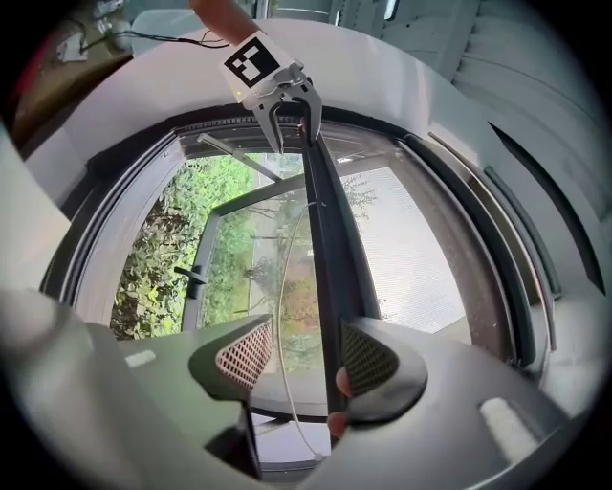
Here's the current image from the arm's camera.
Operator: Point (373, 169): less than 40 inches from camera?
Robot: Yep.
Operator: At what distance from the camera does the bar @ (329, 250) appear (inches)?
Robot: 4.5
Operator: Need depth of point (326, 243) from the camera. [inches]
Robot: 4.6
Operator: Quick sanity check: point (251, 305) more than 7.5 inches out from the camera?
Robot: Yep.
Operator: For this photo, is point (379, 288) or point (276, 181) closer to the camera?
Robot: point (379, 288)
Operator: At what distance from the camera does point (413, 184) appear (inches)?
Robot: 14.6
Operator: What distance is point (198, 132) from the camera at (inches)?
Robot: 12.4
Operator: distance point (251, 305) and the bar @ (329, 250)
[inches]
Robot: 13.4
